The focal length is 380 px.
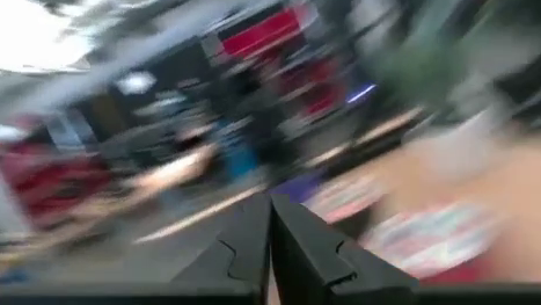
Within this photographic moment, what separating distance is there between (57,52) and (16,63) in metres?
0.352

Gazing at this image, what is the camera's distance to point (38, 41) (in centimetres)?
309.1

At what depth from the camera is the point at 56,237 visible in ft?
10.427

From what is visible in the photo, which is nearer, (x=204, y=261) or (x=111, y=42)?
(x=204, y=261)

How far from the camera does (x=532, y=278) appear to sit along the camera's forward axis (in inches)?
13.74

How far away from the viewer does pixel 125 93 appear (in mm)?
3334

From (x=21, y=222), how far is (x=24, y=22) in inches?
68.47

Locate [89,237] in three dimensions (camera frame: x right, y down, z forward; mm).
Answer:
(-1636, 767, 3266)

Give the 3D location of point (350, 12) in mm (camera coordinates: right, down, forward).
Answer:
(723, -1282, 3476)

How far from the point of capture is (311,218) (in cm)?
8.7

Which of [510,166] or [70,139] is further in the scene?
[70,139]

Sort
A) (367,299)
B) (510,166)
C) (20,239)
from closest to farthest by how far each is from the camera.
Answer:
(367,299) < (510,166) < (20,239)

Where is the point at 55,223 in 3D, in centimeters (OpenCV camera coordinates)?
(-192.1, 63.2, 318.2)

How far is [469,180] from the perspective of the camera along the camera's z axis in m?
0.546

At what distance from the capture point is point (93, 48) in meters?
3.228

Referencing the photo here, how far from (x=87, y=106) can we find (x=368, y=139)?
310.5 centimetres

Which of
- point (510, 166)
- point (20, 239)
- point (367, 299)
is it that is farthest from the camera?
point (20, 239)

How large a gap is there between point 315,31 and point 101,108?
2.090 meters

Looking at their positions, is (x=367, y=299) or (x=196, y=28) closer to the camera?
(x=367, y=299)

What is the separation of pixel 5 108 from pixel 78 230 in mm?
1266

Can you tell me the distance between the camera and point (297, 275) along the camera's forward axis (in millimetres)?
77

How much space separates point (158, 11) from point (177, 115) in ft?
3.178

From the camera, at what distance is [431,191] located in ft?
1.856
